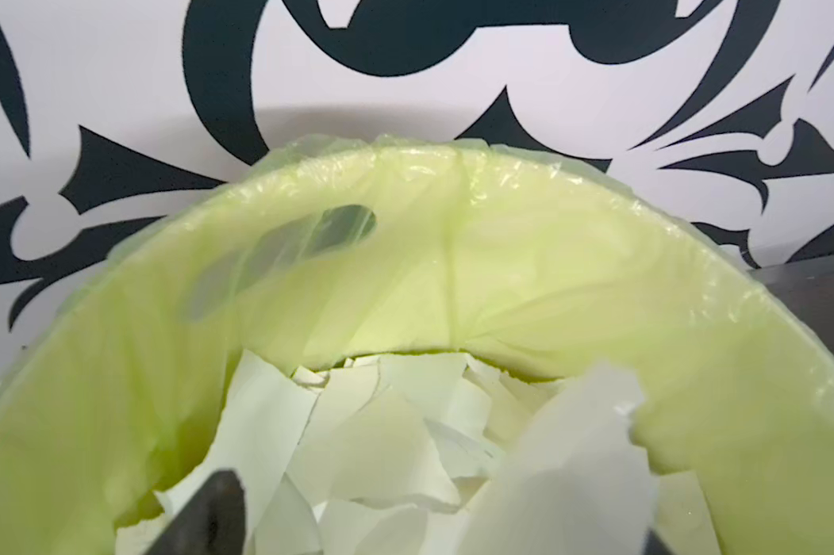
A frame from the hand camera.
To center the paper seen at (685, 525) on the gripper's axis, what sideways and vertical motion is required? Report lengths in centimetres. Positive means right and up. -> (12.1, -12.7)
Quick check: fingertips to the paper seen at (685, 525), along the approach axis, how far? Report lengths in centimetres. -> 7.9
